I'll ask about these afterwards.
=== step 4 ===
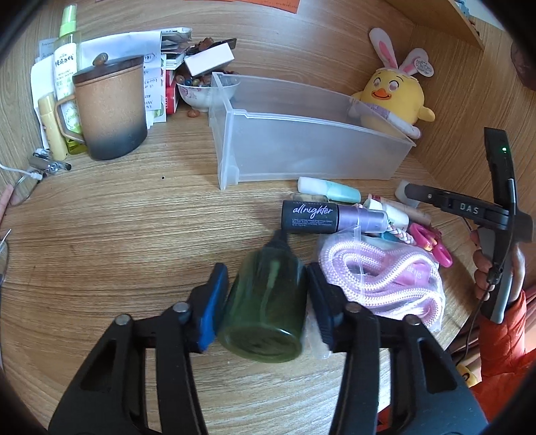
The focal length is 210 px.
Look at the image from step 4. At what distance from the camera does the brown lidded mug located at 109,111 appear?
The depth is 144 millimetres.
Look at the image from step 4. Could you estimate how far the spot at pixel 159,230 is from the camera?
146 millimetres, roughly.
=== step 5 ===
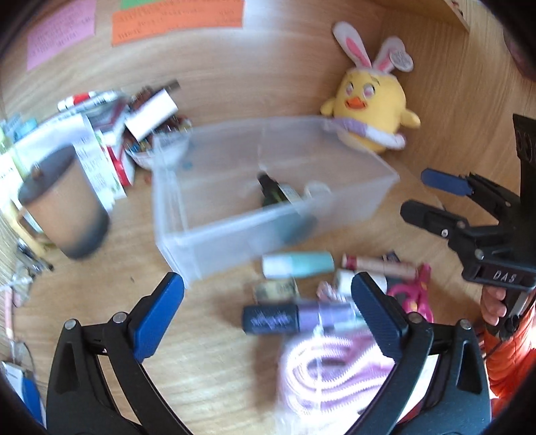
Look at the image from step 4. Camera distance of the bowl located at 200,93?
Its depth is about 253 millimetres.
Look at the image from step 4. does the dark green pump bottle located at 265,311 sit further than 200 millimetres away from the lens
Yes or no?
No
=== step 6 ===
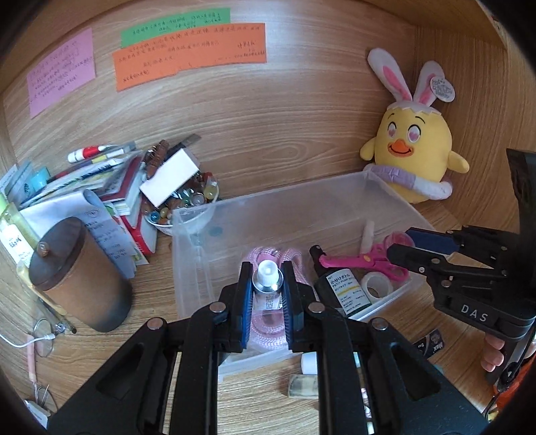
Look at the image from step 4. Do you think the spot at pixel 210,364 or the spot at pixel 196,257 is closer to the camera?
The spot at pixel 210,364 is closer.
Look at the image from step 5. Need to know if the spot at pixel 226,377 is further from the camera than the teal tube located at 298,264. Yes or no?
No
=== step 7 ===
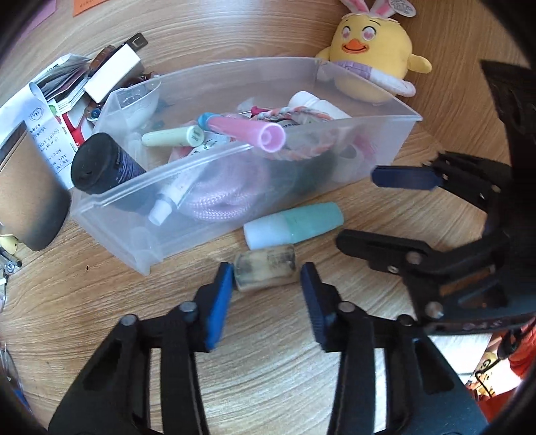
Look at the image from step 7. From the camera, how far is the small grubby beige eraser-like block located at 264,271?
Approximately 119 millimetres.
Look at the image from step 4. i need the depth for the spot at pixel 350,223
I'd say 148 millimetres.
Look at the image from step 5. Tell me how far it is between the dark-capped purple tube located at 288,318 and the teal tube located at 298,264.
Approximately 63 millimetres.
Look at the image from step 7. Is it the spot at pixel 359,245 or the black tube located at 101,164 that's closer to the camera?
The black tube located at 101,164, by the look of it.
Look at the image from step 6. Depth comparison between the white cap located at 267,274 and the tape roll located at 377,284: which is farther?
The tape roll is further.
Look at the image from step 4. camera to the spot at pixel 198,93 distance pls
253 millimetres, roughly.
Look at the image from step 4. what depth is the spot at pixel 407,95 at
I'd estimate 287 millimetres.
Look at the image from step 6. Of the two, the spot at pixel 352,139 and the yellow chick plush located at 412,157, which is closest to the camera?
Going with the yellow chick plush located at 412,157.
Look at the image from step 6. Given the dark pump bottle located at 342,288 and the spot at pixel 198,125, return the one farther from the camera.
It's the spot at pixel 198,125.
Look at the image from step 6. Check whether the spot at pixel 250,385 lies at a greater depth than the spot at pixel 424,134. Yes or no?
No
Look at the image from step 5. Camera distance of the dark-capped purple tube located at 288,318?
Somewhere near 138 millimetres.
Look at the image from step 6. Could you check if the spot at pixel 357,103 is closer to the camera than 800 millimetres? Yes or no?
Yes
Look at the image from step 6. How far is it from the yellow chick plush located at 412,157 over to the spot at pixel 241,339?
Somewhere around 321 millimetres.
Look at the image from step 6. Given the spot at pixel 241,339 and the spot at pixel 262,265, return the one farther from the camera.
It's the spot at pixel 262,265.
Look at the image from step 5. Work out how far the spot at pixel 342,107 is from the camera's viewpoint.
It's 331 millimetres away.
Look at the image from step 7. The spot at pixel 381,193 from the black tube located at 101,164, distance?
Roughly 209 millimetres in a straight line.
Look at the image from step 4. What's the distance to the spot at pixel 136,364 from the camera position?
Close to 48 millimetres.
